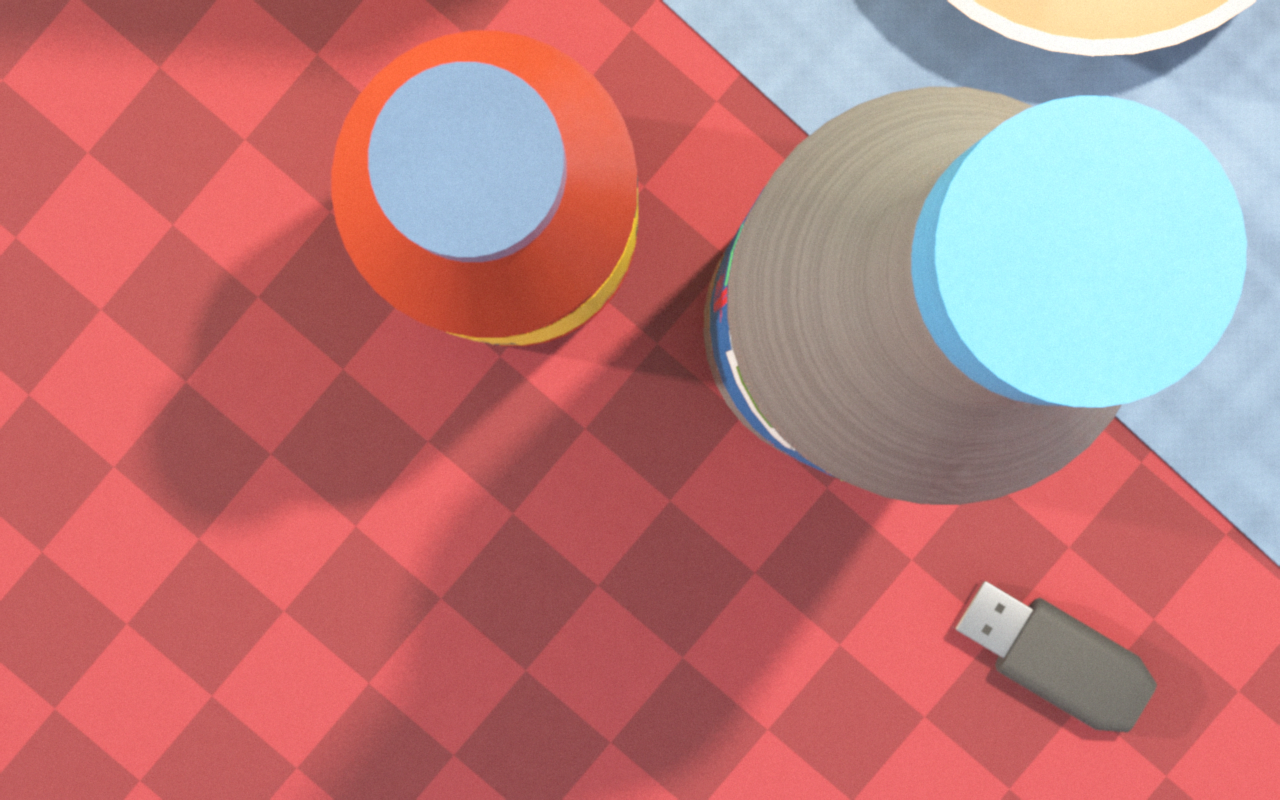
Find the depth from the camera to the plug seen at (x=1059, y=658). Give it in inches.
~16.4 in
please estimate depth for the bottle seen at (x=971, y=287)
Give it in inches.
~7.5 in
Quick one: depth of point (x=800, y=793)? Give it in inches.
~16.7 in
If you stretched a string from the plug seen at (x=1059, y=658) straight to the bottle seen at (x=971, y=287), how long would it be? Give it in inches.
~9.4 in
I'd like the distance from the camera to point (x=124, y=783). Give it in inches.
~16.7 in
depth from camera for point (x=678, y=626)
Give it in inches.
~16.7 in
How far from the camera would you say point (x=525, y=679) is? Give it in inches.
~16.7 in
